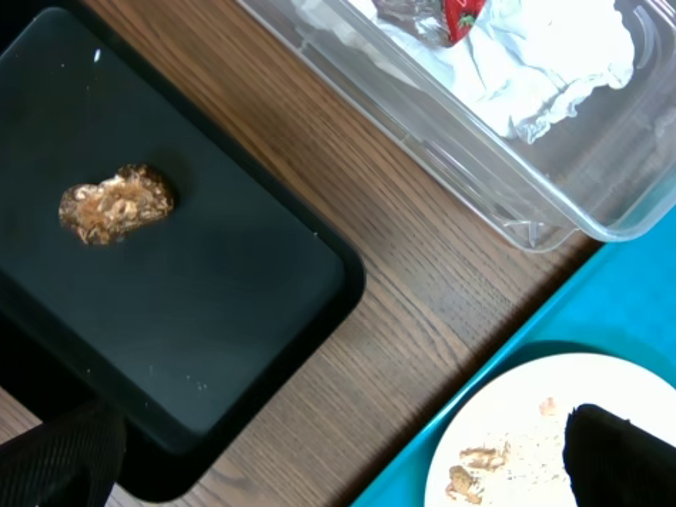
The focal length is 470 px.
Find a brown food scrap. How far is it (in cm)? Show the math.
Pixel: (106, 209)
Edge pixels: (65, 225), (165, 185)
Size in the image = sqrt((165 - 65)**2 + (225 - 185)**2) = 108 px
Actual size ~ 6.5 cm
Distance = focal length * actual size / size in the image = 470 * 6.5 / 108 = 28.3 cm
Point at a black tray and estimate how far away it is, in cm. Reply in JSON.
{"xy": [169, 322], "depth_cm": 29.6}
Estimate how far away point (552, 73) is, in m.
0.283
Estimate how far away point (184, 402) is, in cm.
29.8
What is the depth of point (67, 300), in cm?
29.3
